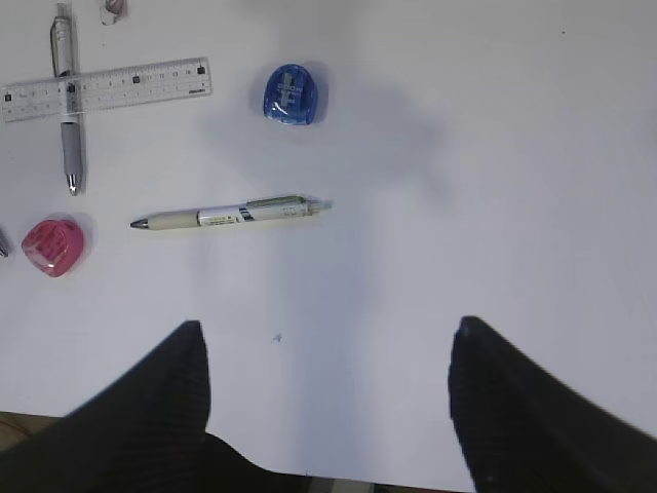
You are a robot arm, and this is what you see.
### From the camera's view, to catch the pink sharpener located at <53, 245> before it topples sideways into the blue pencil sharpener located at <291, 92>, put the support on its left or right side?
right

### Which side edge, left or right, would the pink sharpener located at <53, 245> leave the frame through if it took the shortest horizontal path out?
left

